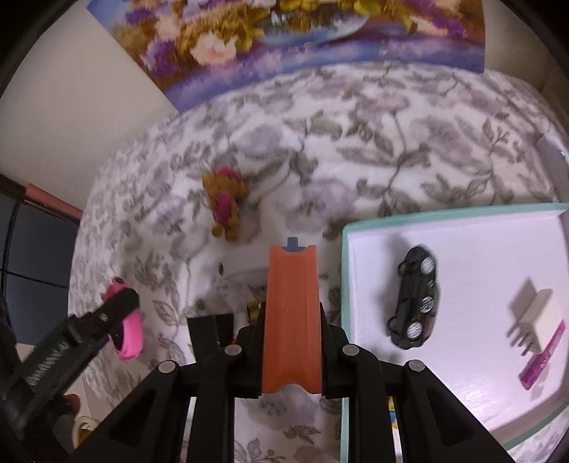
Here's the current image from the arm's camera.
Can you tell whether the orange block @ (293, 336) is broader than 0.06 m? (yes/no)
No
which one closer to camera, the black toy car @ (409, 327) or the flowered bedspread @ (330, 147)?
The black toy car
The flowered bedspread @ (330, 147) from the orange block @ (293, 336), distance?
About 0.20 m
